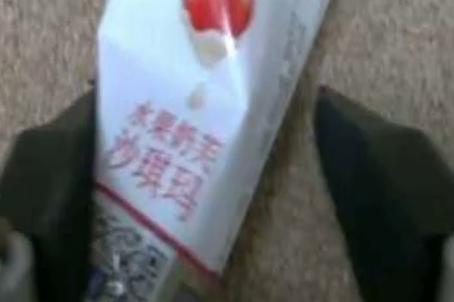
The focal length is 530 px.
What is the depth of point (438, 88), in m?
0.132
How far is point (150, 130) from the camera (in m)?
0.109
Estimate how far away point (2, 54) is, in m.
0.149
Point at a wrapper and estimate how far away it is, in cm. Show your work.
Location: (207, 75)
Endpoints: (95, 101), (272, 146)
Size in the image = √((272 - 95)² + (146 - 101)²) = 183 px
Real size ≈ 3.8 cm
Depth = focal length × real size / size in the image = 530 × 3.8 / 183 = 11.0 cm
